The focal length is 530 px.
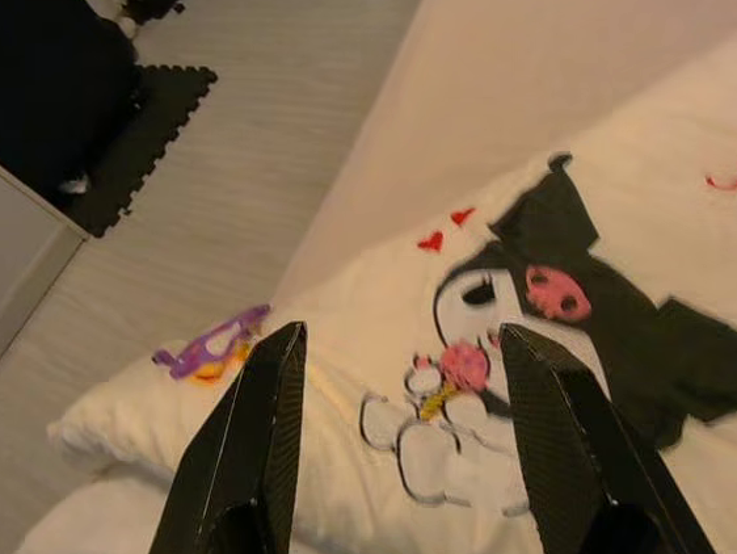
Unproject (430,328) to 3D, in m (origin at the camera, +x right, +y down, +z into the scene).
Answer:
(0.038, 0.031, 0.322)

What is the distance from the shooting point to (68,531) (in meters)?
0.366

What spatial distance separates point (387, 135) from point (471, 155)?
104mm

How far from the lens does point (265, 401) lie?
8.3cm

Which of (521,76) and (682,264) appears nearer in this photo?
(682,264)

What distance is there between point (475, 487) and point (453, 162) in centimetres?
36.0

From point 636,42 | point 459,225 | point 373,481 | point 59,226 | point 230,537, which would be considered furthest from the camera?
point 59,226

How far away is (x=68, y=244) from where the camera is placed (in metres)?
1.282

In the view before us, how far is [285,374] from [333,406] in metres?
0.210

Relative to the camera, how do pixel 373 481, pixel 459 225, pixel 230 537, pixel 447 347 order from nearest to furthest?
1. pixel 230 537
2. pixel 373 481
3. pixel 447 347
4. pixel 459 225

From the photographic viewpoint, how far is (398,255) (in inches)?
15.12

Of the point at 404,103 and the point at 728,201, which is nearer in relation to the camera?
the point at 728,201

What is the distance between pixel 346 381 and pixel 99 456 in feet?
0.595

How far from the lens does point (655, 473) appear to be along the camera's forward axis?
73mm

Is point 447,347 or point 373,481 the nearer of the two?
point 373,481

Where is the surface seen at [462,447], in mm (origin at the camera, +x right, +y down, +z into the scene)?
(46, 83, 262)

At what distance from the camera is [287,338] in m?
0.102

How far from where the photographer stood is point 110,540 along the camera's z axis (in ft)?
1.109

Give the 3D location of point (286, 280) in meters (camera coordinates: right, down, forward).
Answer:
(-0.082, 0.004, 0.543)

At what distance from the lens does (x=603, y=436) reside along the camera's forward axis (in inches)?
3.02

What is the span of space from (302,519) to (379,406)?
6.8 centimetres

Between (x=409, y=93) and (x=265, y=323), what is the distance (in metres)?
0.348

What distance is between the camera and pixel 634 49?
0.521 meters
